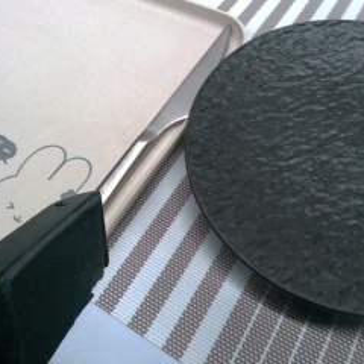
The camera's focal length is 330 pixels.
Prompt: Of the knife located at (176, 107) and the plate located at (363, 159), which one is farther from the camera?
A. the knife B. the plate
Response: A

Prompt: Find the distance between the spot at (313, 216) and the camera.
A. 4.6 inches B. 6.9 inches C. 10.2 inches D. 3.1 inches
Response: B

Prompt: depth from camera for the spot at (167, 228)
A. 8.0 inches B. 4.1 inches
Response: A

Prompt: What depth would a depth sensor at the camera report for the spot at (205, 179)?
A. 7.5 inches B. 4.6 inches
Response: A

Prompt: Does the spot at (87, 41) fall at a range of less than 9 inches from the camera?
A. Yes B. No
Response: B

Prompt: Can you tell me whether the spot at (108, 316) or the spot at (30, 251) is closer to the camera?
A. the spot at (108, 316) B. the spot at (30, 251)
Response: B

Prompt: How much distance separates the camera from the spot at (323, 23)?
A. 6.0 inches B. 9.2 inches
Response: B

